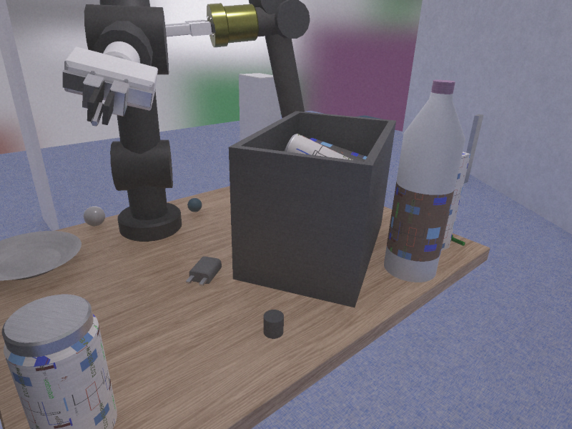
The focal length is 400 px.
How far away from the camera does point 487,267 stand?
241.2cm

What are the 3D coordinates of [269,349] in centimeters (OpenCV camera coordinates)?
(-2.1, 17.3, 51.2)

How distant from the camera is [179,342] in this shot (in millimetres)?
520

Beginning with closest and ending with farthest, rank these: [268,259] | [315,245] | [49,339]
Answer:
[49,339] < [315,245] < [268,259]

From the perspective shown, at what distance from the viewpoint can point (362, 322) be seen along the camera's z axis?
0.566 m

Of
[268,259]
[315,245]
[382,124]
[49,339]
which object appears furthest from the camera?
[382,124]

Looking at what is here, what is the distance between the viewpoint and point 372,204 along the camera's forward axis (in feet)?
1.913

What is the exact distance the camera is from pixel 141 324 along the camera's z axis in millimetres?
549

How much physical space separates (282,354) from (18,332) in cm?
28.9

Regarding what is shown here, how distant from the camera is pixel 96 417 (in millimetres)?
374

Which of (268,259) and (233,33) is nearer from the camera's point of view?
(268,259)

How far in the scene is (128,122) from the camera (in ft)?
2.268

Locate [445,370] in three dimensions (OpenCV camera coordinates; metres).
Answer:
(0.660, 0.649, 1.667)

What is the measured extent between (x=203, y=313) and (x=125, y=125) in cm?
35.7

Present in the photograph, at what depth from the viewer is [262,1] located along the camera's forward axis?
0.795 m

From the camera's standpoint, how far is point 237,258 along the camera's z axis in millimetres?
633

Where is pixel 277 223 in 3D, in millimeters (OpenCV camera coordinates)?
(-13, 13, 583)

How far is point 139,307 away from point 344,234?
1.030ft

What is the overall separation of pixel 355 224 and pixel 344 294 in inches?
4.61

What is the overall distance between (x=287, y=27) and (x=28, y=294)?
2.191ft

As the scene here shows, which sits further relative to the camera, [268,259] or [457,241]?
[457,241]

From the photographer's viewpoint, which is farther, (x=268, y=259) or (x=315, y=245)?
(x=268, y=259)

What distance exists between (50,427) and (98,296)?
0.883 feet
